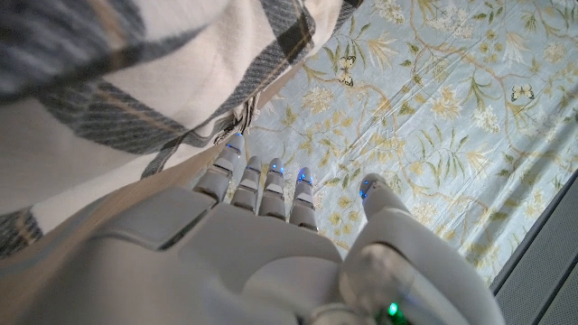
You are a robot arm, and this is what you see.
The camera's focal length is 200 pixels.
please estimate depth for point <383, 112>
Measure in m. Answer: 0.587
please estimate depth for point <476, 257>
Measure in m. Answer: 0.600
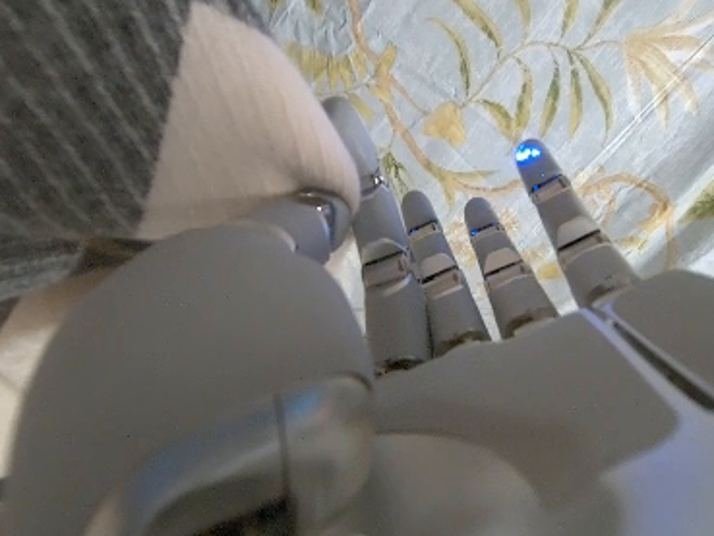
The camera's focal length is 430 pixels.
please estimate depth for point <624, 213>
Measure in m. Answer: 0.424
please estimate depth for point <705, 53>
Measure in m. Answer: 0.331
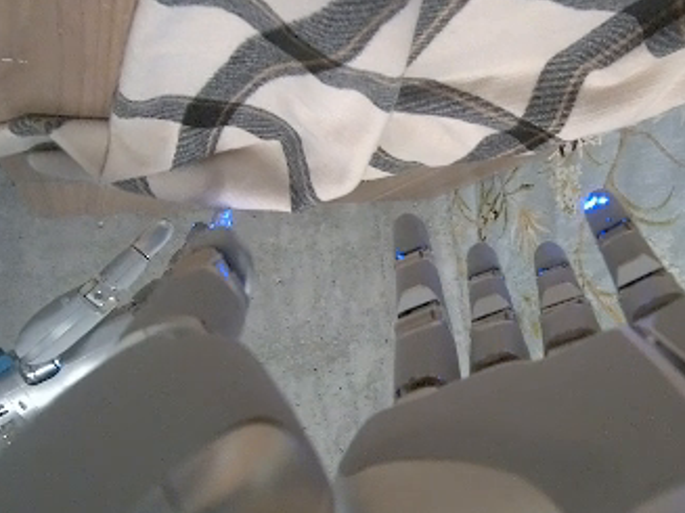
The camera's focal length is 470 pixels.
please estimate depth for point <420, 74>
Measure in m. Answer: 0.388
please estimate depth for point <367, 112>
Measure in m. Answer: 0.357
